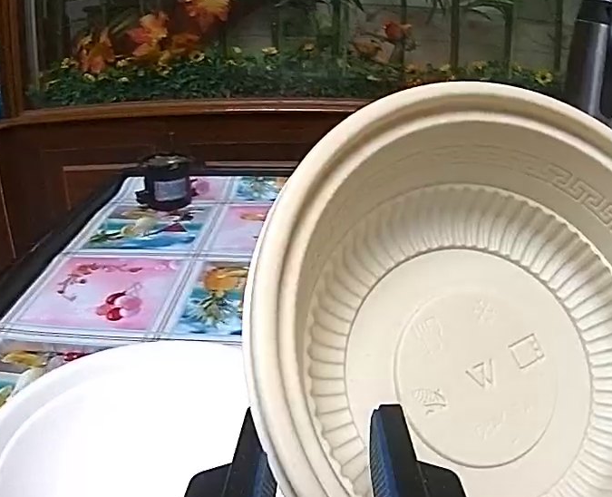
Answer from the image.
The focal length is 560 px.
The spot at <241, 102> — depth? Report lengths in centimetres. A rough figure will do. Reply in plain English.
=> That's 139 centimeters.
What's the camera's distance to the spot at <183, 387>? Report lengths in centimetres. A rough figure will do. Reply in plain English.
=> Looks like 24 centimeters.
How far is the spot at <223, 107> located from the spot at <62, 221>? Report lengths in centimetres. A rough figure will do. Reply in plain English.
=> Looks like 81 centimeters.
